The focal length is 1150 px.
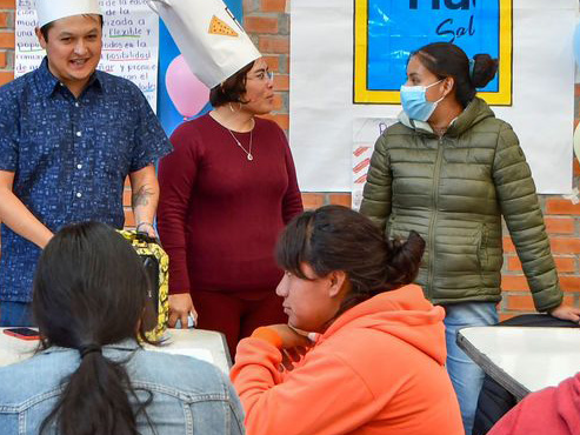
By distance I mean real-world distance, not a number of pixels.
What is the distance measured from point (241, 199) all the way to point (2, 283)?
2.29ft

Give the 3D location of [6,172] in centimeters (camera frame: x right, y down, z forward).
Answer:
(-75, -12, 301)

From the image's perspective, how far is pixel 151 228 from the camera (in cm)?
293

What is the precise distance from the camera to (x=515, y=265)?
4.14 metres

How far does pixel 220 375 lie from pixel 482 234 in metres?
1.94

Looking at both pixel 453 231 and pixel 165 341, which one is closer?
pixel 165 341

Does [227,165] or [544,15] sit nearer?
[227,165]

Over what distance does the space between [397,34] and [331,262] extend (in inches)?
84.5

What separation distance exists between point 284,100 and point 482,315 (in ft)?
3.61

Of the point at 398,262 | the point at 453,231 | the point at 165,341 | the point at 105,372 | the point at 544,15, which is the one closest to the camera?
the point at 105,372

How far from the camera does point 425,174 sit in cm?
341

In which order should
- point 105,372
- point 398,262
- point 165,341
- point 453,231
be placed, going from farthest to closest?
point 453,231 > point 165,341 > point 398,262 > point 105,372

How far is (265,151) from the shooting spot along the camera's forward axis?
10.9 feet

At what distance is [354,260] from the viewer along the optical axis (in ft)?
6.65

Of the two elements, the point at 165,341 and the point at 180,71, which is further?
the point at 180,71

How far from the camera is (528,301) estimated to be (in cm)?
418

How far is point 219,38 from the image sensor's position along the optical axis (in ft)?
10.9

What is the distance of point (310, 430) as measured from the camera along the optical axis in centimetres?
189

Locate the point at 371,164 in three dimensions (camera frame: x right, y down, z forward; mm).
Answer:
(248, -165, 3513)

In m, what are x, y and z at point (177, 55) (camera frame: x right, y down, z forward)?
(-0.40, -0.57, 4.01)

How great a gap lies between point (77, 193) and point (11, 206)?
188 mm

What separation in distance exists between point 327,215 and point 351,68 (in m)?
2.06

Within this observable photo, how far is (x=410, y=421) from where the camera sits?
6.39ft
